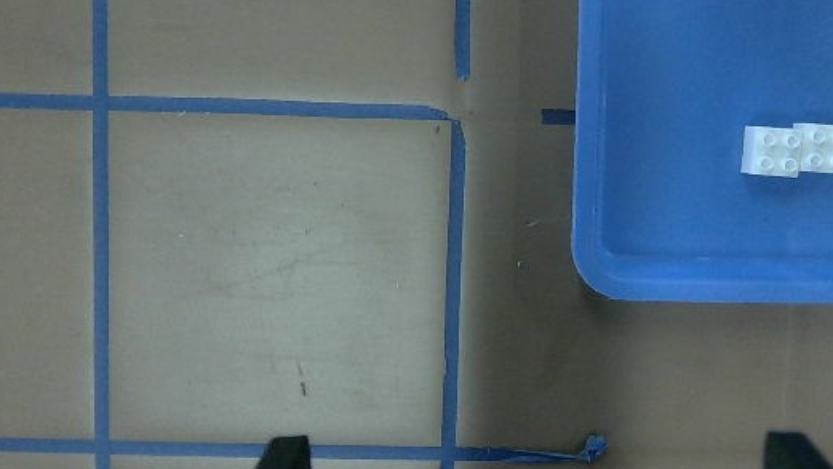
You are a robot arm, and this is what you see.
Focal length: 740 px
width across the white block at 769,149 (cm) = 3.6
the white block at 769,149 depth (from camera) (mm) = 493
